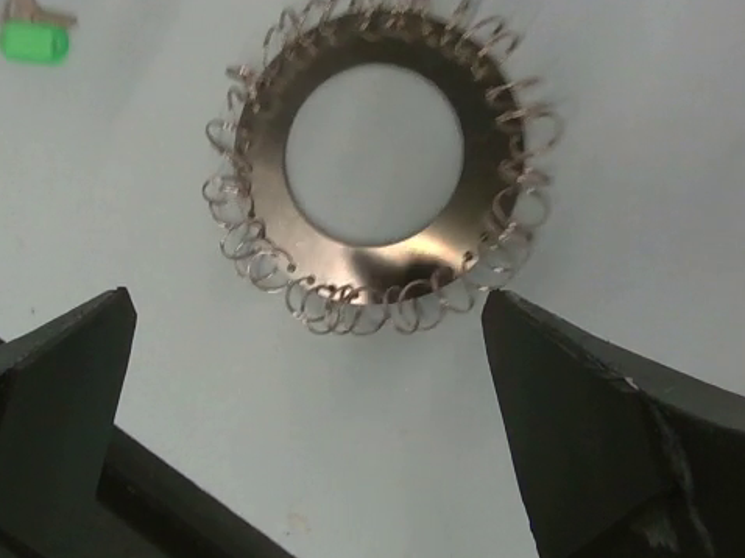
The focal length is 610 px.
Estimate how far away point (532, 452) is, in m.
0.117
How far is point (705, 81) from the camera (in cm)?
24.8
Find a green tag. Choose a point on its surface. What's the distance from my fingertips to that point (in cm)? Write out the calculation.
Where the fingertips would meet: at (307, 302), depth ≈ 14.9 cm
Green tag: at (22, 41), depth ≈ 34.6 cm
Ahead = object depth − fingertip depth = 34.6 − 14.9 = 19.7 cm
Right of the fingertips ≈ -16.5 cm
Down from the fingertips ≈ -12.7 cm
Total distance = √(ahead² + right² + down²) = √(19.7² + (-16.5)² + (-12.7)²) = 28.7 cm
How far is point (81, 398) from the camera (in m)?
0.116
